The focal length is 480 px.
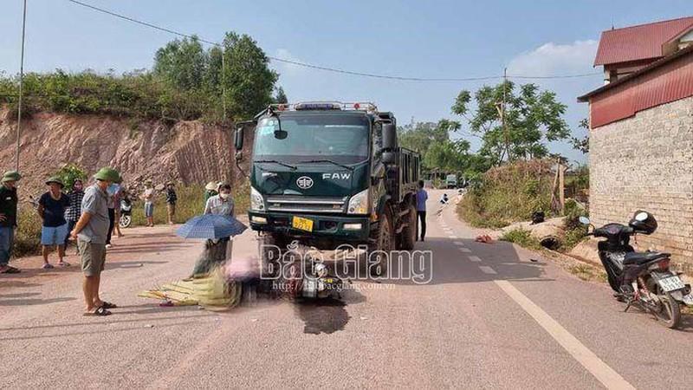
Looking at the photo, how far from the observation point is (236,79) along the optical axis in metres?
34.3

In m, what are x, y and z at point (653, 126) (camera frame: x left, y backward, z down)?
(-6.36, -9.90, -1.43)

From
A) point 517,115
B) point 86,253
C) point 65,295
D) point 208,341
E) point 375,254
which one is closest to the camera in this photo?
point 208,341

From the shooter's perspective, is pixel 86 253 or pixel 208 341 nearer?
pixel 208 341

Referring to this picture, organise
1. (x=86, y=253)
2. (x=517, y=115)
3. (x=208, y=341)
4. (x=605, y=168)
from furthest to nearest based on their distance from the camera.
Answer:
(x=517, y=115) > (x=605, y=168) > (x=86, y=253) > (x=208, y=341)

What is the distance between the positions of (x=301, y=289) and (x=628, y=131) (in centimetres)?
920

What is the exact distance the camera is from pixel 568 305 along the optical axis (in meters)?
6.13

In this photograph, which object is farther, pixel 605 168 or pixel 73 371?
pixel 605 168

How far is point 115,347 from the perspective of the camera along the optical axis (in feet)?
14.3

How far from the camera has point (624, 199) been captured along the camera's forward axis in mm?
11359

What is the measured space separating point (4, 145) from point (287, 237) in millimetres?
27780

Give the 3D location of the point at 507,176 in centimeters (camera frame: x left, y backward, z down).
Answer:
(-750, -2230, -87)

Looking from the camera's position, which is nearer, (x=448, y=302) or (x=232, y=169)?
(x=448, y=302)

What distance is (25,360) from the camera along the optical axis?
3994mm

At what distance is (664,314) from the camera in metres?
5.34

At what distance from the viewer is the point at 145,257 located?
9.75 metres

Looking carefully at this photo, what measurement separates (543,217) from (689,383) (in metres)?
12.6

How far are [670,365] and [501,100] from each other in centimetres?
2725

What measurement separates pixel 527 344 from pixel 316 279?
258cm

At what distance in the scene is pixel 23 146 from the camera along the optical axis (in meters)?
27.7

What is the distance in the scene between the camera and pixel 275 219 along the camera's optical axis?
716 cm

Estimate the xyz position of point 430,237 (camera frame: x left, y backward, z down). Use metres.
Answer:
(-2.57, -14.51, 1.28)

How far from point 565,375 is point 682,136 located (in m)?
7.08
